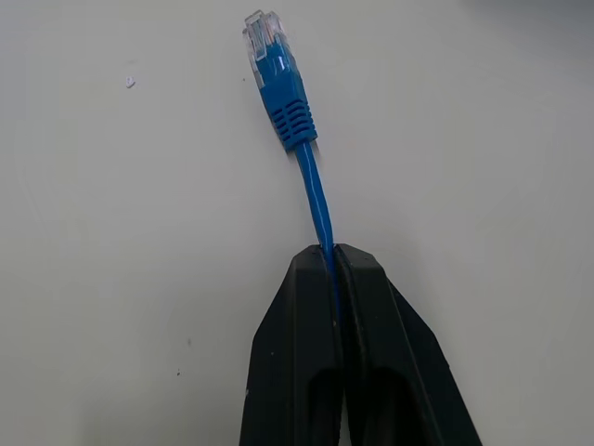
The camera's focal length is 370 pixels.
the surface at (252, 240) observed depth:
10.8 cm.
camera-nearest of the surface at (427, 344) and the surface at (169, 371):
The surface at (427, 344).
the surface at (126, 325) depth estimate:
9.9 cm.
3D distance between the surface at (427, 344) and the surface at (192, 338):
6.3 cm.
camera depth of the surface at (345, 208):
11.4 cm.
depth reading for the surface at (192, 338):
10.0 cm.
Distance (the surface at (169, 371), the surface at (126, 325)):
1.7 cm.
sensor-to-surface at (329, 142) distance:
12.0 cm.
